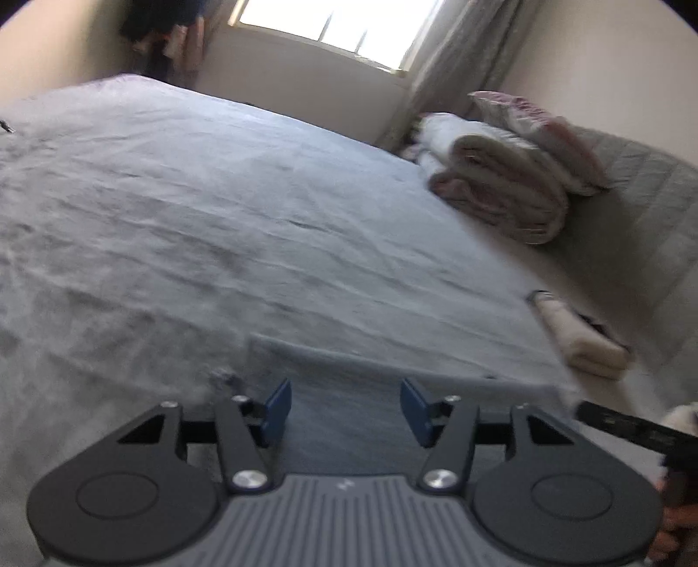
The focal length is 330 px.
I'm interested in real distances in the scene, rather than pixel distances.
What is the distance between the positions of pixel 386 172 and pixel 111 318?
0.879 meters

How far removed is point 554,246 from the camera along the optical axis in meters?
0.977

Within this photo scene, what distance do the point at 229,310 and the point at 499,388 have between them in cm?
23.0

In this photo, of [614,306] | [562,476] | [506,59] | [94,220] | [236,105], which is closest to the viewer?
[562,476]

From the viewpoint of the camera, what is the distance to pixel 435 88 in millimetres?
1777

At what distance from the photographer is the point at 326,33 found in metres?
1.704

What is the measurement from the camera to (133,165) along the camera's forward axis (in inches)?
14.25

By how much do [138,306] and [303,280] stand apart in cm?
15.4

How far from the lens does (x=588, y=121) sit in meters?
1.021

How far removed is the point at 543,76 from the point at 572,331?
6.463ft

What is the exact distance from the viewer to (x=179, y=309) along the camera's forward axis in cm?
21.6

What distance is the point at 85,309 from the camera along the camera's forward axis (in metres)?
0.174

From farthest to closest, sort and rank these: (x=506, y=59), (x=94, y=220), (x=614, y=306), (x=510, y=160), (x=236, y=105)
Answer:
(x=506, y=59), (x=236, y=105), (x=510, y=160), (x=614, y=306), (x=94, y=220)

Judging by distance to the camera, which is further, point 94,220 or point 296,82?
point 296,82

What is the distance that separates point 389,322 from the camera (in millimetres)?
310

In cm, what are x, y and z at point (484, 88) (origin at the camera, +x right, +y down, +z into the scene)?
(102.9, -159.8, 180.7)

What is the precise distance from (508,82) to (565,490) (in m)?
2.623

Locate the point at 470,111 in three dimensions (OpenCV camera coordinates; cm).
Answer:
(91.0, -141.1, 190.5)

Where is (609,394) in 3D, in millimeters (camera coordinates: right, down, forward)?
(445, 143, 398)

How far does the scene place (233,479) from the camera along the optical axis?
0.059 m

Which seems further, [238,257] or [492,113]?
[492,113]

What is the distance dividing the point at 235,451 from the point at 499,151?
103.6 centimetres

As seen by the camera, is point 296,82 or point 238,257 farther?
point 296,82
